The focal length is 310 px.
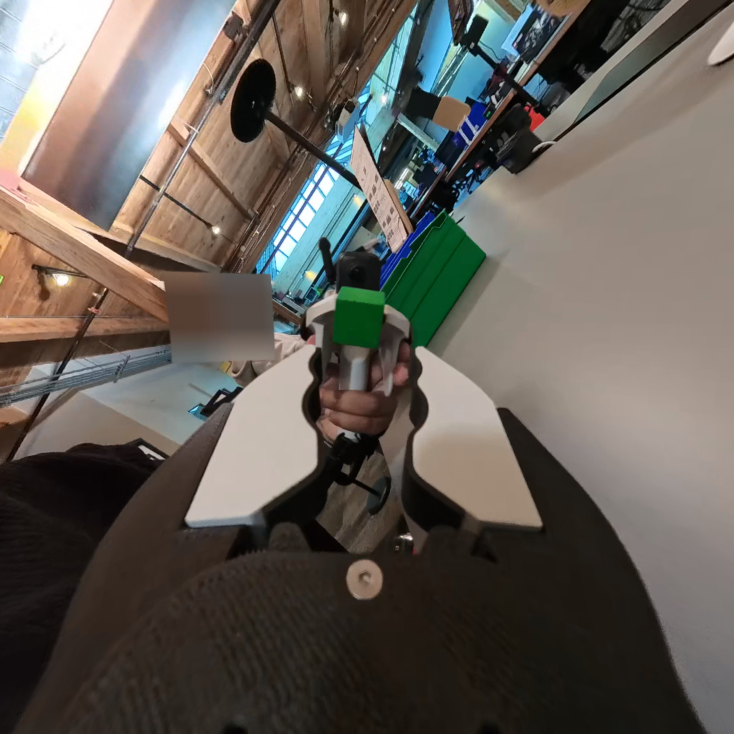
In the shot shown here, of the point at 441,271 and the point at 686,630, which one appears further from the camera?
the point at 441,271

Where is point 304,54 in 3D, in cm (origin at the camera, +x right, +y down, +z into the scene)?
(-88.6, -445.2, 439.2)

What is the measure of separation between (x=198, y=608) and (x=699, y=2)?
69.6cm

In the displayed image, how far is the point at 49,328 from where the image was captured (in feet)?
10.070

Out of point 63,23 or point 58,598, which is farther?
point 63,23

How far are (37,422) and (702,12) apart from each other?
16.735 feet

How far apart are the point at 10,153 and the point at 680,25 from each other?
285.1cm

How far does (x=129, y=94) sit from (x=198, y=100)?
1.644m

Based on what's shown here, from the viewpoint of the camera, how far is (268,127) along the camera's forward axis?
4.484 metres

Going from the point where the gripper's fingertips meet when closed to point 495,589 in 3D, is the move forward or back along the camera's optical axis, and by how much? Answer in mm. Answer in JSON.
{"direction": "back", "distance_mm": 96}

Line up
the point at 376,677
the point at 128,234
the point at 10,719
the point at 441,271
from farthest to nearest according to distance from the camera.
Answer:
the point at 128,234
the point at 441,271
the point at 10,719
the point at 376,677

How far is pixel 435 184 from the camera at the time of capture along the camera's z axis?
13.282 feet

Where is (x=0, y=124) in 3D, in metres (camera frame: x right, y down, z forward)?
(-1.698, -1.124, 1.427)

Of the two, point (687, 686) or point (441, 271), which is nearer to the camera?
point (687, 686)

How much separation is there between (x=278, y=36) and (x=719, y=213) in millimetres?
5409

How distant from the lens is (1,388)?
2.849 m

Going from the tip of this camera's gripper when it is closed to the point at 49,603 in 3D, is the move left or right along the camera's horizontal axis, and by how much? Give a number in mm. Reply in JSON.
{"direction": "left", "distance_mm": 206}

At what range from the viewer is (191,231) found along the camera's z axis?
456.3 cm

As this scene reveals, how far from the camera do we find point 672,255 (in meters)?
0.189

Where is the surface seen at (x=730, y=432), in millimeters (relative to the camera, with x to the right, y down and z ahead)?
(141, 26, 119)

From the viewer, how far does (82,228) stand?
2.028 metres

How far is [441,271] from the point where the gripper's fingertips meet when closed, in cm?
39.8

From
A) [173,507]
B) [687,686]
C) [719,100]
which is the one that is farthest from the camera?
[719,100]

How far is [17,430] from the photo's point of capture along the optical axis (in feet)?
11.072

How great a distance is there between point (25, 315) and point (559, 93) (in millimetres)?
5241

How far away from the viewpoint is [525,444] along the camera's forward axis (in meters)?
0.082

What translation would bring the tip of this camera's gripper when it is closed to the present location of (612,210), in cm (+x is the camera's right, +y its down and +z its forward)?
(21.8, -13.1, 12.7)
